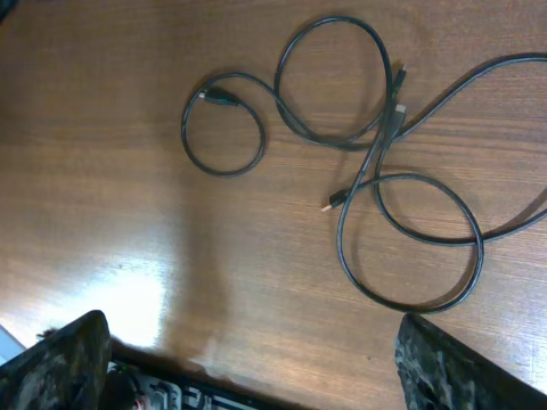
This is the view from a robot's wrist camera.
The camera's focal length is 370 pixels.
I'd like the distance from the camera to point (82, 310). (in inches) 23.0 in
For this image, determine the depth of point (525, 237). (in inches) 14.2 in
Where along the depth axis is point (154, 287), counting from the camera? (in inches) 20.7 in
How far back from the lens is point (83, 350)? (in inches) 3.1 in
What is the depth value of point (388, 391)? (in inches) 16.5 in
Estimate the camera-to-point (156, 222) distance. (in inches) 20.4 in
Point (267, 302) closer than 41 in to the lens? yes
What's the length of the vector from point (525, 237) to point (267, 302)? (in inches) 11.1 in
